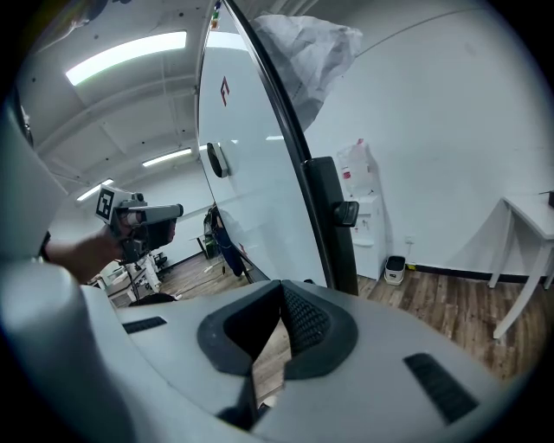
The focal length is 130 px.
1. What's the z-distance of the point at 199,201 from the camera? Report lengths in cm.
Approximately 379.4 cm.
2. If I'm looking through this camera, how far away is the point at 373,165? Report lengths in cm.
Depth: 95.9 cm.
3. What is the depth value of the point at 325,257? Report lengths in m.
Around 0.140 m.
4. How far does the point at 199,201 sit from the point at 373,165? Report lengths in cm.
It's about 441.7 cm.
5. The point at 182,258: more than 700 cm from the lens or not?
nope
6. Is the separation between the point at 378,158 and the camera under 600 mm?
nope
